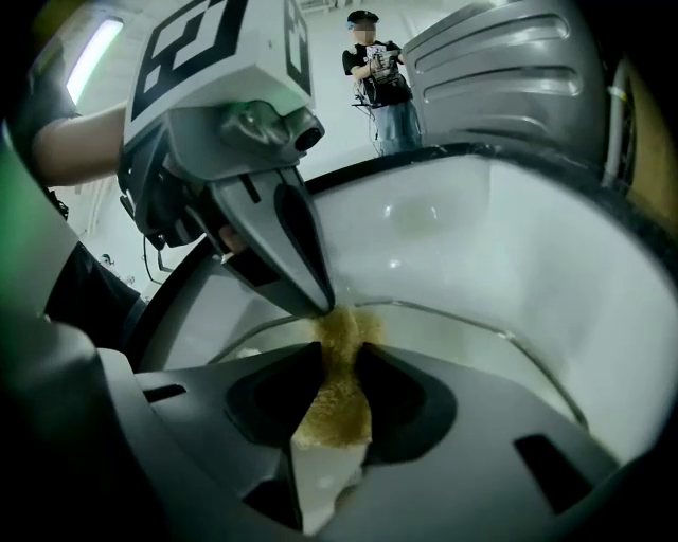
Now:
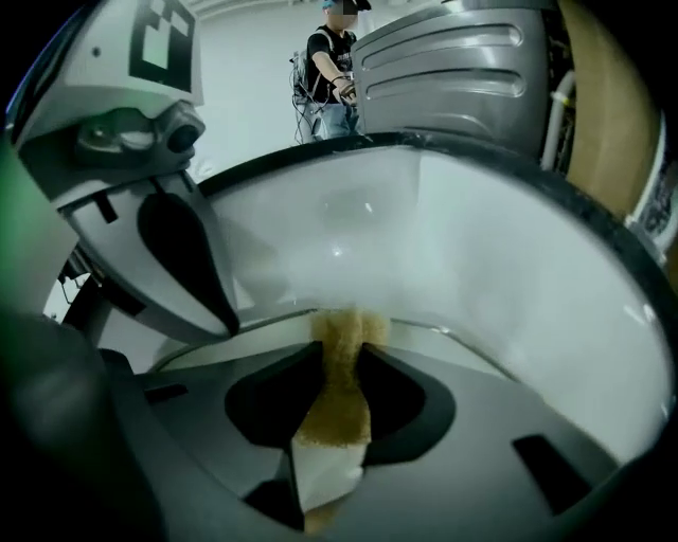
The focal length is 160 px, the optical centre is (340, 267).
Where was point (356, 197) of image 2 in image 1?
[428, 204]
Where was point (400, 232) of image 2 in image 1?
[469, 239]
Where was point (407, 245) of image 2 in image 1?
[475, 252]
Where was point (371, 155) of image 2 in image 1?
[443, 163]
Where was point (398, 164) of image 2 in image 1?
[468, 172]
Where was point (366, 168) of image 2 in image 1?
[437, 177]
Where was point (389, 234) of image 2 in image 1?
[458, 240]
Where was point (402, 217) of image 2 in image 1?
[470, 224]
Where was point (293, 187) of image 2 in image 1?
[373, 194]
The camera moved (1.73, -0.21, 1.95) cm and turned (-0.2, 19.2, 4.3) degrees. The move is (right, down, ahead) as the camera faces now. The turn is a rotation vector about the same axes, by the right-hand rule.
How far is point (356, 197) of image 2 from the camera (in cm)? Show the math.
In image 1: (428, 204)
Lens distortion: too large to triangulate
Estimated depth: about 14.8 cm
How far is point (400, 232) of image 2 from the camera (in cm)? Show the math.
In image 1: (469, 239)
Lens distortion: too large to triangulate
Estimated depth: about 16.4 cm
